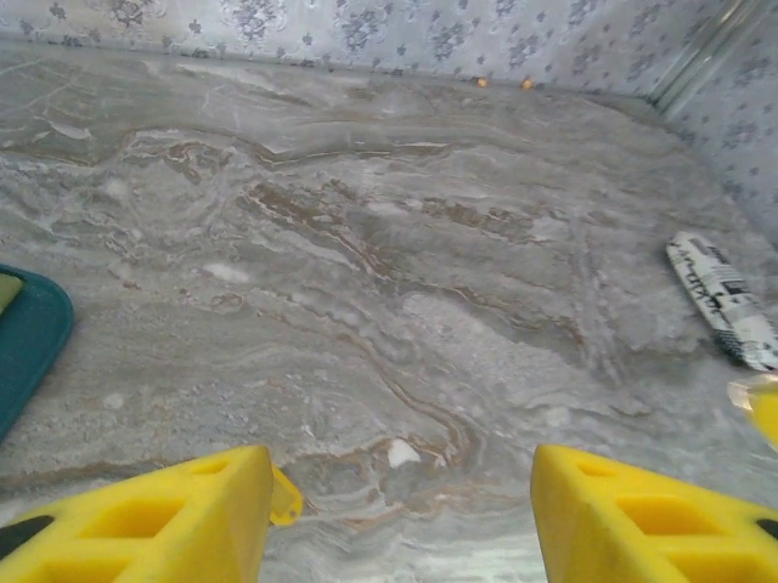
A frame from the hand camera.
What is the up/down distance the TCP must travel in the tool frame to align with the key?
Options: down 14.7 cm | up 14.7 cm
down 14.7 cm
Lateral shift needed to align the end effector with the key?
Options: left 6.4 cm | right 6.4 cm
left 6.4 cm
